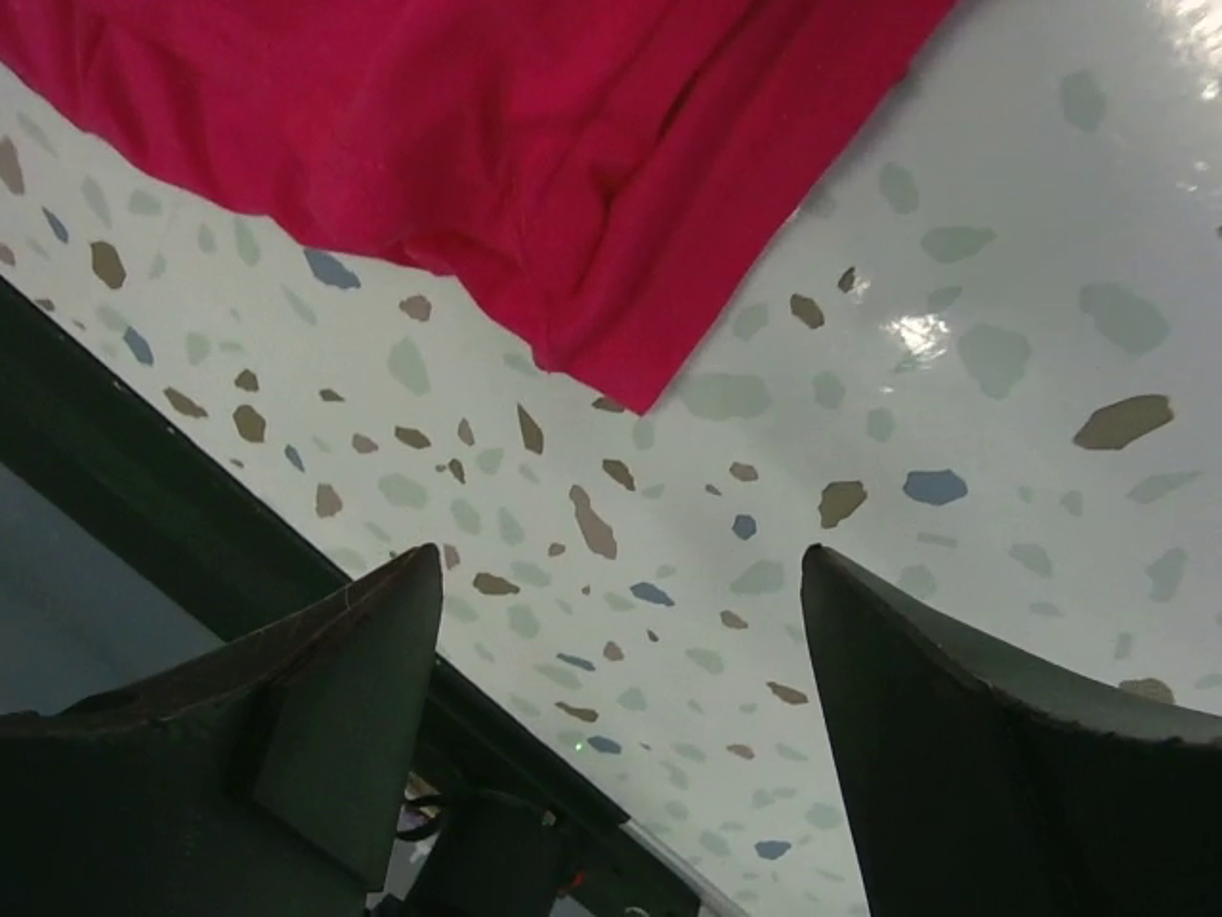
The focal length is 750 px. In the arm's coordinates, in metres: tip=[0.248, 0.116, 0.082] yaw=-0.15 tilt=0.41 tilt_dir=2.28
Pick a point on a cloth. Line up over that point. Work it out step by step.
Cloth: pixel (596, 161)
Going straight down, the gripper lands at: (705, 385)
Gap right in the image ≈ -0.024 m
Gap up in the image ≈ 0.061 m
Image right, in the arm's axes = (cos(yaw), sin(yaw)) = (cos(-0.15), sin(-0.15)) = (0.989, -0.149)
Image up, in the arm's axes = (-sin(yaw), cos(yaw)) = (0.149, 0.989)
Move = gap right × image right + gap up × image up = -0.024 × (0.989, -0.149) + 0.061 × (0.149, 0.989) = (-0.015, 0.064) m
New position = tip + move = (0.248, 0.116) + (-0.015, 0.064) = (0.233, 0.180) m
Length of the move = √((-0.015)² + 0.064²) = 0.066 m
Lined up to begin with (within 0.02 m)? 0.066 ≥ 0.02, so no
